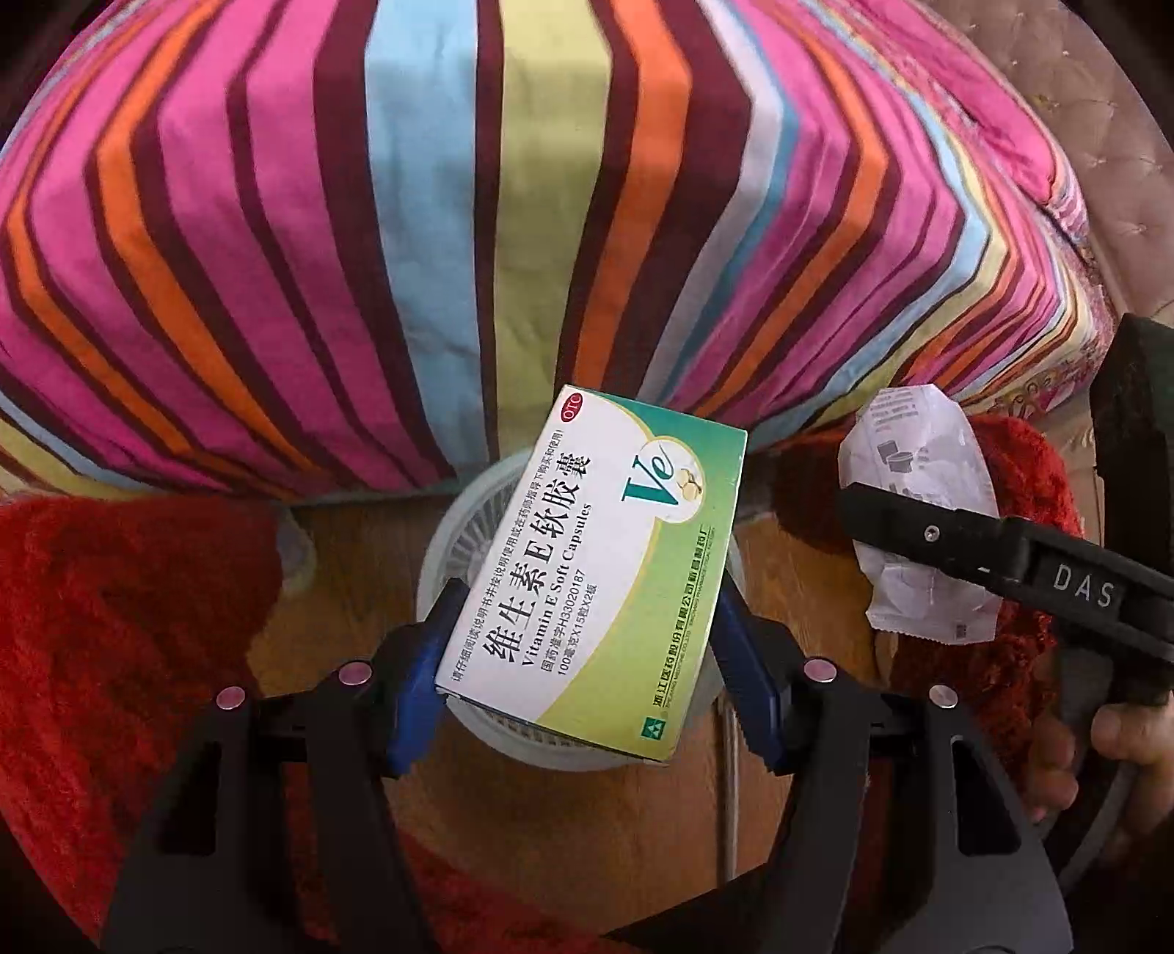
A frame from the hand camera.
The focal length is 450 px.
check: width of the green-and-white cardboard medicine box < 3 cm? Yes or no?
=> no
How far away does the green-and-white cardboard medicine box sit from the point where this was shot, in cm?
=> approx. 9.2 cm
